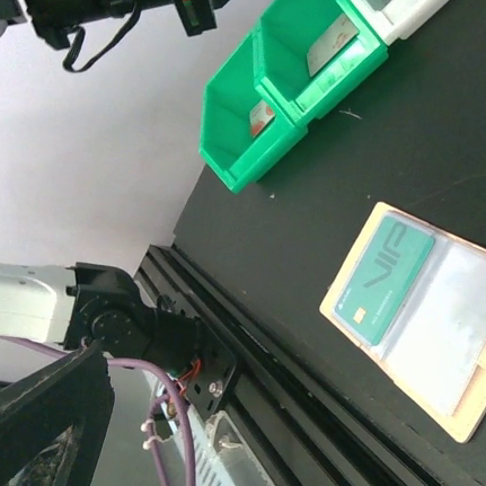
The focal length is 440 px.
If the image centre were the origin and the x-axis pointed left, would the white bin at pixel [395, 6]'s x value be positive or negative? Answer in JSON.
Answer:
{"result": "negative"}
After turning this image 90 degrees to the left, is the teal credit card at pixel [392, 259] in the bottom or top half? Answer in JSON.
Answer:
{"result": "top"}
